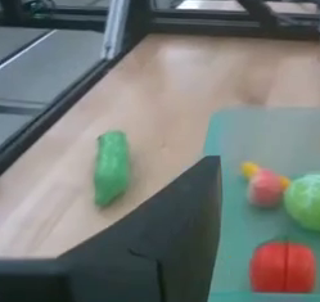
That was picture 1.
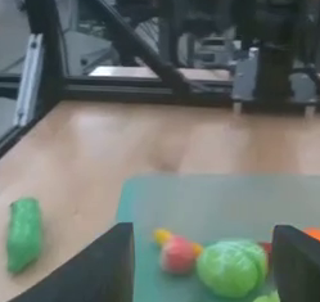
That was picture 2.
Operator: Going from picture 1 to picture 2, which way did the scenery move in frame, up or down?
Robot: Down
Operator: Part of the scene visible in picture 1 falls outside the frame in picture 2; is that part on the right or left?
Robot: Left
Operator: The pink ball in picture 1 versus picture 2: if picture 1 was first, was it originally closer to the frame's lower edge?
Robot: No
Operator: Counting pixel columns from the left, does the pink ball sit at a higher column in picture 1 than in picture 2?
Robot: Yes
